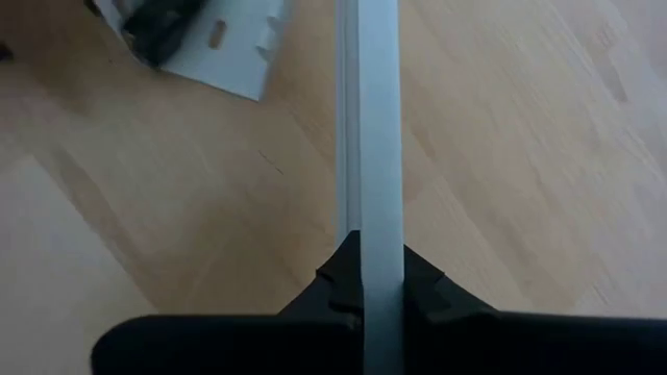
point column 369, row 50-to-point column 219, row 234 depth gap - 0.058 m
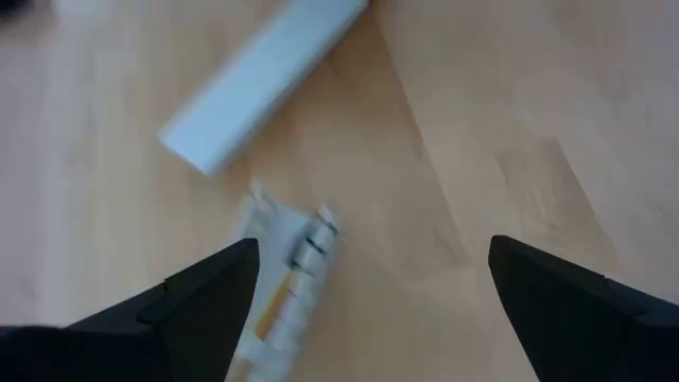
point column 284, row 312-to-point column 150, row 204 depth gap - 0.051 m
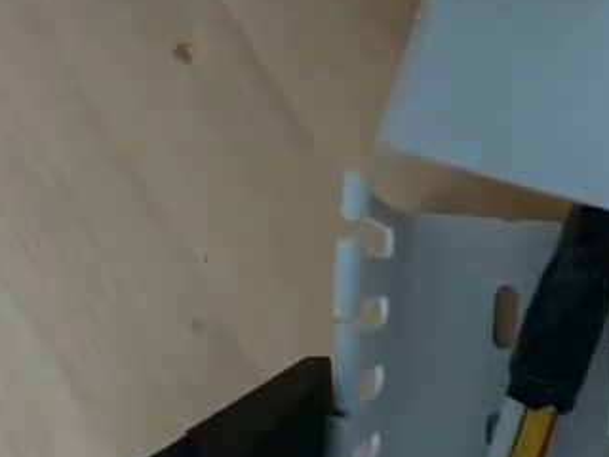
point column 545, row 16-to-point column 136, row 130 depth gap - 0.074 m
